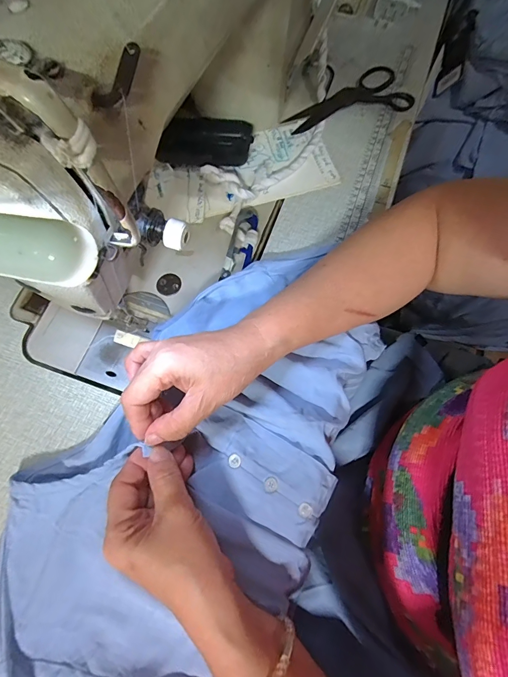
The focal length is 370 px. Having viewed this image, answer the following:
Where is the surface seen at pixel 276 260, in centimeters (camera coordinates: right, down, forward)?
(2.2, -7.6, 35.5)

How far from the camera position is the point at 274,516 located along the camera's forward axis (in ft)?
0.939

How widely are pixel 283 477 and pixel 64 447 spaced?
18.7 cm

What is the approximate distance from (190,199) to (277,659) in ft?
1.307

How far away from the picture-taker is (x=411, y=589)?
0.311 metres

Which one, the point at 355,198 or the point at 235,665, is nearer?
the point at 235,665

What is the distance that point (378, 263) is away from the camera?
308 mm

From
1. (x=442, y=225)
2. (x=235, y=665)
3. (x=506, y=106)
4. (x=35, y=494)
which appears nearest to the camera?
(x=235, y=665)

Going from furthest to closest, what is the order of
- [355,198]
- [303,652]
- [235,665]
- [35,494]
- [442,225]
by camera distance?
[355,198]
[442,225]
[35,494]
[303,652]
[235,665]

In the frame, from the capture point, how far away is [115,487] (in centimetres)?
25.0

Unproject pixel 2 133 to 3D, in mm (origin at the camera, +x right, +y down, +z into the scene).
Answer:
(-102, -83, 149)

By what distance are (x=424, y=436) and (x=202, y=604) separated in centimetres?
23.6

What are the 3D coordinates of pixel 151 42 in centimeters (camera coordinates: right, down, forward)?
(-5.4, -15.6, 19.3)

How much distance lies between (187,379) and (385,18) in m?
0.579

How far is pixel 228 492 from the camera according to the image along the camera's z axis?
0.959ft

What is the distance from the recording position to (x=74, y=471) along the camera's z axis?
29.2 cm

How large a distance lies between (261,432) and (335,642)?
0.886 feet

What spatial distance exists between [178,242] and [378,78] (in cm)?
40.9

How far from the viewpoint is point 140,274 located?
0.370 m

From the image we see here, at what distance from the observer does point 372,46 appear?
525mm

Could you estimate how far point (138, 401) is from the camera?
10.18 inches

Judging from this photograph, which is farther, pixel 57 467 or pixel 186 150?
pixel 186 150

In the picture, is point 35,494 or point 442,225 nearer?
point 35,494
